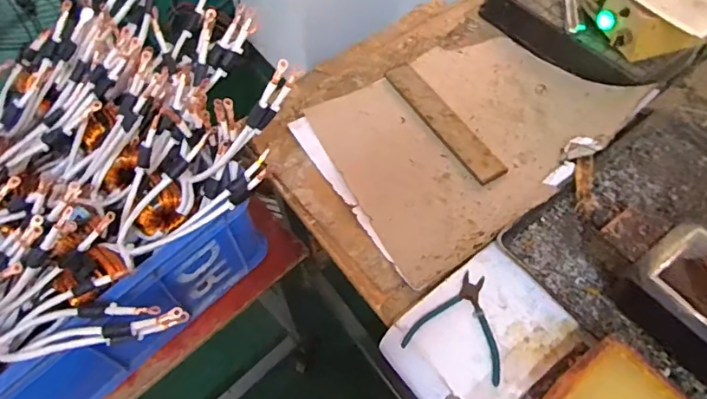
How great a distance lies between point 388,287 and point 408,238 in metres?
0.09

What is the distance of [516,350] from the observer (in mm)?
640

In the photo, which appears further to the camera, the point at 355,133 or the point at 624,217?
the point at 355,133

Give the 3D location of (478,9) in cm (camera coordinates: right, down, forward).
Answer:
(26.2, -39.6, 105.3)

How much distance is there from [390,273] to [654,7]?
0.58 m

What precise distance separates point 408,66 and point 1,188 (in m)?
0.69

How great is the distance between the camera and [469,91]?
93.4cm

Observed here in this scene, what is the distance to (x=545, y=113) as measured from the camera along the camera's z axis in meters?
0.89

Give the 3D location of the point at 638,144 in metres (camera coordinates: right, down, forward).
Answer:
(0.465, -0.089, 0.821)

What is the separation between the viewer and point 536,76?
0.94 metres

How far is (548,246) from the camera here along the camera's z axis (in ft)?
2.39

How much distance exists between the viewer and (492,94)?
0.93 m

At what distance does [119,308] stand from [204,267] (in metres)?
0.18

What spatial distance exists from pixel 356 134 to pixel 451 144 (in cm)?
17.1

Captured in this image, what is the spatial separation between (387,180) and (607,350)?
16.35 inches

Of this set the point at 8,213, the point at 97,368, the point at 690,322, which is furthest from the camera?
the point at 97,368

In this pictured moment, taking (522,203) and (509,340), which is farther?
(522,203)

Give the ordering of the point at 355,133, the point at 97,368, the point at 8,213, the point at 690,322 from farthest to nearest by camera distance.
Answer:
1. the point at 355,133
2. the point at 97,368
3. the point at 8,213
4. the point at 690,322

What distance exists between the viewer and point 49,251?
55.5 cm

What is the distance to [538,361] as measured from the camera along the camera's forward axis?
0.64m

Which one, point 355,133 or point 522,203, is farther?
point 355,133

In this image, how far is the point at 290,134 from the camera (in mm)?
893

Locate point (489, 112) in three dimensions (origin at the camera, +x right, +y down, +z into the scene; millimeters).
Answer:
(246, -158, 908)
